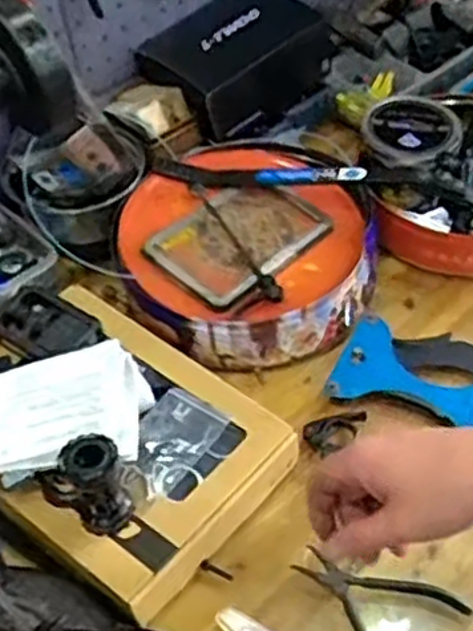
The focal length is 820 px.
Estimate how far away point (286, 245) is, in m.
0.90
